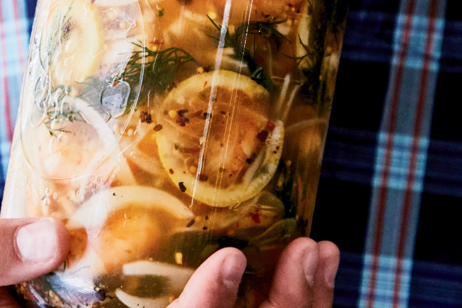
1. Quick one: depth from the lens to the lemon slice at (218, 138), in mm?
The lemon slice at (218, 138) sits about 388 mm away.
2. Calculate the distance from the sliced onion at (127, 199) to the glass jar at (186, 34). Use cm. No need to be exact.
Looks like 7 cm.
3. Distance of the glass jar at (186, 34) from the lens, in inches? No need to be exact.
I'd say 15 in.
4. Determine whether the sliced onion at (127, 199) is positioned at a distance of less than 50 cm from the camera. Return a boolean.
true
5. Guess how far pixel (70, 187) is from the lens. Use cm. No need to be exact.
Approximately 39 cm.
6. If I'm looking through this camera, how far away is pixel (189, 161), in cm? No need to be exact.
39 cm, roughly.
